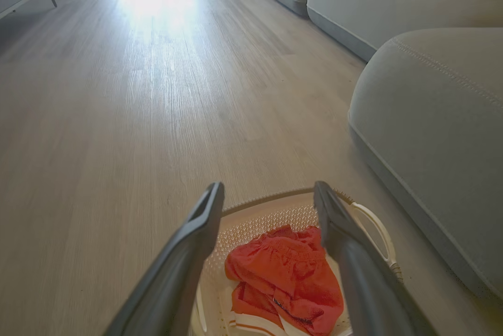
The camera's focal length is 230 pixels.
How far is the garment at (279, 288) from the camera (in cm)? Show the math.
True span ≈ 18.0 cm
Edge pixels: (232, 305), (332, 271)
Span in the image = √((332 - 232)² + (305 - 271)²) = 106 px
Distance from the camera = focal length · true span / span in the image = 230 · 18.0 / 106 = 39.1 cm
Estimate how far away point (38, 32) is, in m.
1.280
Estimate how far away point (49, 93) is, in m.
0.855
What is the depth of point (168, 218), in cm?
53.6
